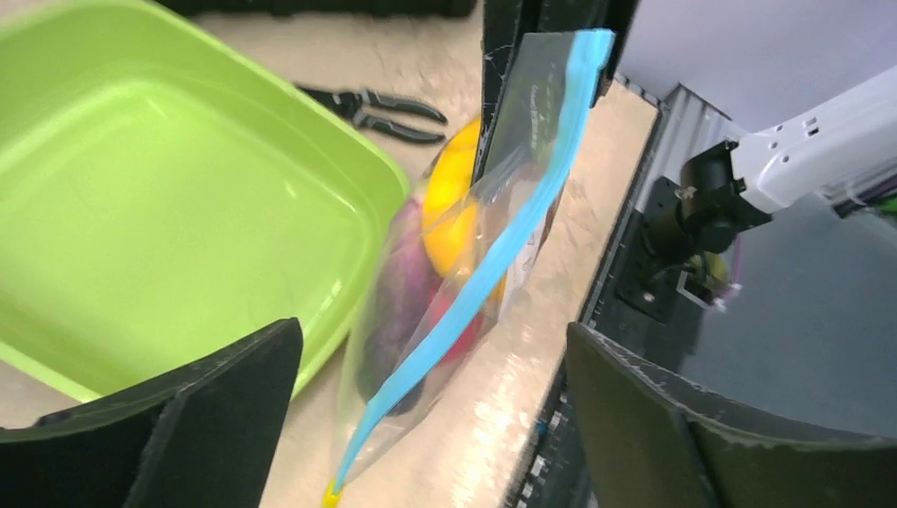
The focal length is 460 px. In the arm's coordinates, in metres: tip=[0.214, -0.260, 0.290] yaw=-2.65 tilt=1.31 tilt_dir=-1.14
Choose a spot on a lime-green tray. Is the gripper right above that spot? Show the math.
Lime-green tray: at (200, 201)
Where the gripper would land: (402, 376)
Error right in the image ≈ -0.175 m
Error up in the image ≈ 0.191 m
Image right, in the arm's axes = (cos(yaw), sin(yaw)) = (cos(-2.65), sin(-2.65)) = (-0.882, -0.472)
Image up, in the arm's axes = (-sin(yaw), cos(yaw)) = (0.472, -0.882)
Move = error right × image right + error up × image up = -0.175 × (-0.882, -0.472) + 0.191 × (0.472, -0.882) = (0.245, -0.086) m
New position = tip + move = (0.214, -0.260) + (0.245, -0.086) = (0.459, -0.346) m
Length of the move = √(0.245² + (-0.086)²) = 0.260 m
Lined up (within 0.02 m)? 0.260 ≥ 0.02, so no
